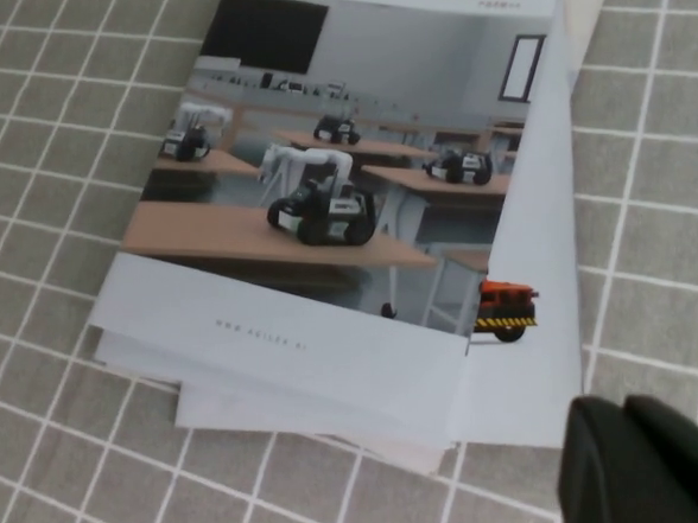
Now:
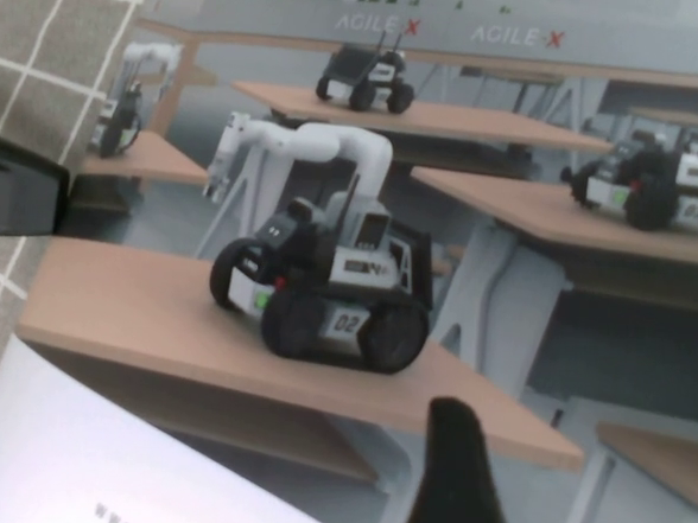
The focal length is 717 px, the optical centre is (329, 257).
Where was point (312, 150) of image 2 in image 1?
[314, 159]
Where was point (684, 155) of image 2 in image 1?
[464, 157]
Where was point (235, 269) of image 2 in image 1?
[280, 211]
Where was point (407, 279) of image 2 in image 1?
[364, 209]
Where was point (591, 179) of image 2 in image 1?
[433, 167]
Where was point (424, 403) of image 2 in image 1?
[375, 254]
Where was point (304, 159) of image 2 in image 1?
[311, 163]
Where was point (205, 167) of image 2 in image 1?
[257, 167]
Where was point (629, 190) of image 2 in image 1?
[446, 170]
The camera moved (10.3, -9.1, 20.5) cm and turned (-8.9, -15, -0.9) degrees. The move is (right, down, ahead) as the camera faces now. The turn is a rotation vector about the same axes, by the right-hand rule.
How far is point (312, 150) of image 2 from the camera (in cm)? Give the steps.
In image 1: (314, 159)
Lens distortion: small
With the camera's turn undone = (314, 159) rotated by (8.9, 15, 0.9) degrees = (511, 38)
Disparity in x = 511 - 312 = 199 px
Pixels from centre = 511 - 329 = 182 px
Depth = (focal length · move right - pixels from centre · move ahead) / disparity = (717 · 10.3 - 182 · 20.5) / 199 = (7385.1 - 3731) / 199 = 3654.1 / 199 = 18.4 cm
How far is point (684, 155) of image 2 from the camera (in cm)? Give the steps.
In image 1: (464, 157)
Lens distortion: small
With the camera's turn undone = (464, 157) rotated by (8.9, 15, 0.9) degrees = (686, 28)
Disparity in y = 28 - 155 = -127 px
Pixels from centre = 28 - 257 = -229 px
Depth = (focal length · move down - pixels from centre · move ahead) / disparity = (717 · (-9.1) - (-229) · 20.5) / (-127) = (-6524.7 - (-4694.5)) / (-127) = -1830.2 / (-127) = 14.4 cm
